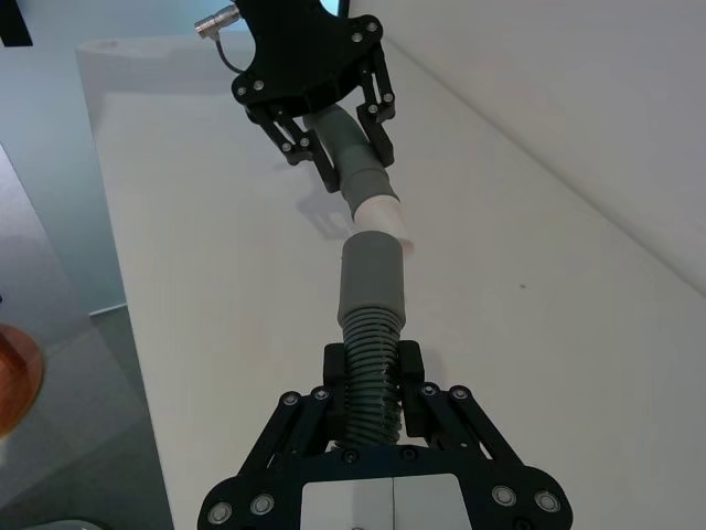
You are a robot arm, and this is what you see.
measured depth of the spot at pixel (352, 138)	23.6 centimeters.
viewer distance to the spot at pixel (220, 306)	33.1 centimeters.
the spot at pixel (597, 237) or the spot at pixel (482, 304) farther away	The spot at pixel (597, 237).
